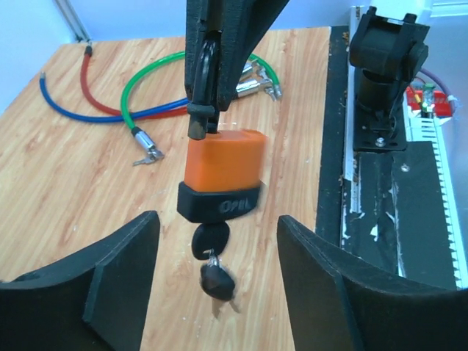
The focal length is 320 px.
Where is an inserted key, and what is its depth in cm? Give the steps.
Pixel: (210, 239)
Endpoints: (191, 243), (228, 239)
Size in the image = √((228 - 191)² + (243 - 239)²) = 37 px
Actual size ≈ 1.9 cm
Distance = focal length × actual size / size in the image = 320 × 1.9 / 37 = 16.4 cm
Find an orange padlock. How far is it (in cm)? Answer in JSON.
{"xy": [222, 170], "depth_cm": 14.5}
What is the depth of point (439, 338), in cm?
4.5
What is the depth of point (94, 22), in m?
0.883
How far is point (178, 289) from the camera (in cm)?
39.7
